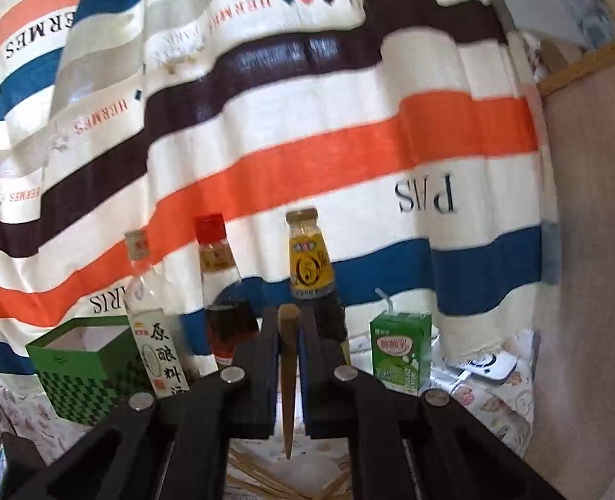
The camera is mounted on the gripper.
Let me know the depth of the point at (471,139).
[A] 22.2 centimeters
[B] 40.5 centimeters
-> A
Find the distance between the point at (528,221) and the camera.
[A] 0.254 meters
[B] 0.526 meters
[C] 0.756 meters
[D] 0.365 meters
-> A
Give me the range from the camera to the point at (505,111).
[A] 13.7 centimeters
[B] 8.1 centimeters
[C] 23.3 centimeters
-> C
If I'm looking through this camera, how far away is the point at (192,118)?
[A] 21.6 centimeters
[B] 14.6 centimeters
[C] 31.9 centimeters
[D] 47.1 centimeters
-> C
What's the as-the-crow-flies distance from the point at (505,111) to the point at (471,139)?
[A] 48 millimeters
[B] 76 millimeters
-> B
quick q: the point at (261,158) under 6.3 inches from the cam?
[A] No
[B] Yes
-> A
